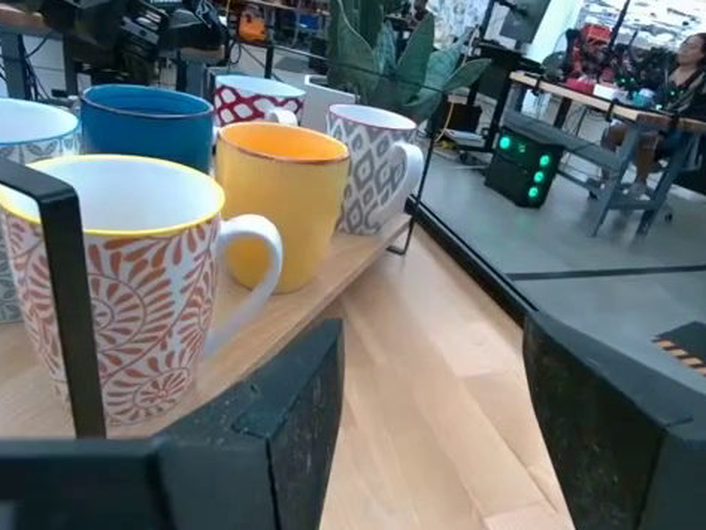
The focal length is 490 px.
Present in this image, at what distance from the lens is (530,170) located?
3.116 m

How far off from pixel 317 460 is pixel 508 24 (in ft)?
13.075

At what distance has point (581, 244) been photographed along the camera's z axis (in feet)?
9.151

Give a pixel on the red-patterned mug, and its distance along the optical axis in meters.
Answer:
(130,296), 0.205 meters

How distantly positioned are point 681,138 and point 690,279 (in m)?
1.049

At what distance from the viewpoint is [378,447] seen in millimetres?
297

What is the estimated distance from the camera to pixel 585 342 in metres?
0.087

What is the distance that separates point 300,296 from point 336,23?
12.26 inches

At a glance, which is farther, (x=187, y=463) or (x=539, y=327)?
(x=539, y=327)

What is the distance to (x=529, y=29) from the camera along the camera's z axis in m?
3.396

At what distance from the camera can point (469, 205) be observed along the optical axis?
3.039 m

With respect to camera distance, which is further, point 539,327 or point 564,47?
point 564,47

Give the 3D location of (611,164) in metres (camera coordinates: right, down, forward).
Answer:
(1.553, -0.601, 2.820)

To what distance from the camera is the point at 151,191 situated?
0.785ft

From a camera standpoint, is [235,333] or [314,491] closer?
[314,491]

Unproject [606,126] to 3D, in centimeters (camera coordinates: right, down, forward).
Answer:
(163.0, -89.1, 301.0)

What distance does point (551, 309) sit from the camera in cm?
206.5

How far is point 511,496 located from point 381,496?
0.078 meters
